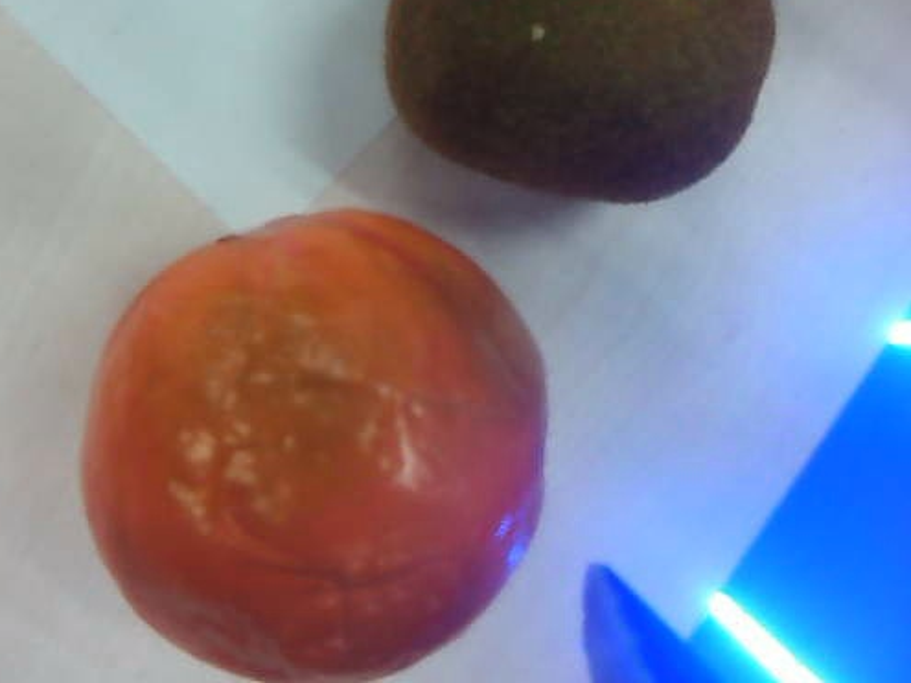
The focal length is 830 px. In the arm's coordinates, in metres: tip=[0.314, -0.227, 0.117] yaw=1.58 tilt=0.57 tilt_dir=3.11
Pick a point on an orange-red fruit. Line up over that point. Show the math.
Orange-red fruit: pixel (317, 424)
Where the gripper would land: (267, 530)
Gap right in the image ≈ 0.007 m
Gap up in the image ≈ 0.014 m
Image right, in the arm's axes = (cos(yaw), sin(yaw)) = (cos(1.58), sin(1.58)) = (-0.009, 1.000)
Image up, in the arm's axes = (-sin(yaw), cos(yaw)) = (-1.000, -0.009)
Move = gap right × image right + gap up × image up = 0.007 × (-0.009, 1.000) + 0.014 × (-1.000, -0.009) = (-0.014, 0.007) m
New position = tip + move = (0.314, -0.227) + (-0.014, 0.007) = (0.300, -0.220) m
Distance to move = √((-0.014)² + 0.007²) = 0.016 m
Lined up before moving (within 0.02 m)? 0.016 < 0.02, so yes
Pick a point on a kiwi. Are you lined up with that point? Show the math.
Kiwi: pixel (578, 34)
Where the gripper would land: (267, 530)
Gap right in the image ≈ 0.049 m
Gap up in the image ≈ 0.077 m
Image right, in the arm's axes = (cos(yaw), sin(yaw)) = (cos(1.58), sin(1.58)) = (-0.009, 1.000)
Image up, in the arm's axes = (-sin(yaw), cos(yaw)) = (-1.000, -0.009)
Move = gap right × image right + gap up × image up = 0.049 × (-0.009, 1.000) + 0.077 × (-1.000, -0.009) = (-0.077, 0.048) m
New position = tip + move = (0.314, -0.227) + (-0.077, 0.048) = (0.237, -0.179) m
Distance to move = √((-0.077)² + 0.048²) = 0.091 m
Lined up (within 0.02 m)? 0.091 ≥ 0.02, so no
